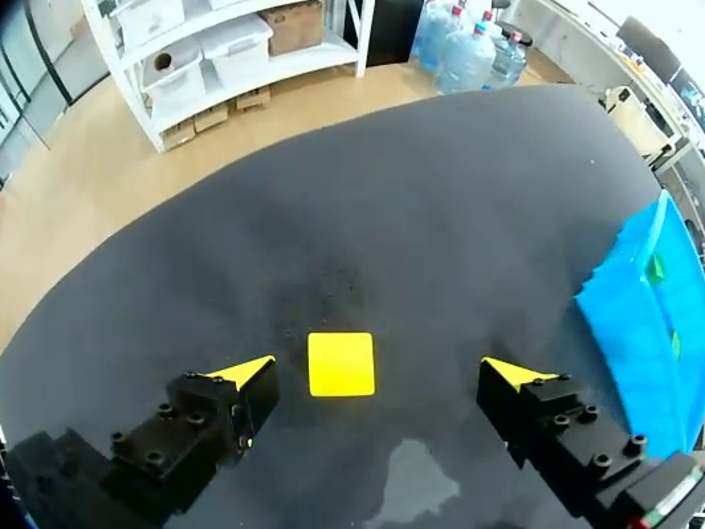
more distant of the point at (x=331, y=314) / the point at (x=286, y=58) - the point at (x=286, y=58)
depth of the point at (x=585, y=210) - 20 centimeters
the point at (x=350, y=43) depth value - 118 centimeters
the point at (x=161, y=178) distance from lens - 101 centimeters
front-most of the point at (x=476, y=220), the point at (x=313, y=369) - the point at (x=313, y=369)
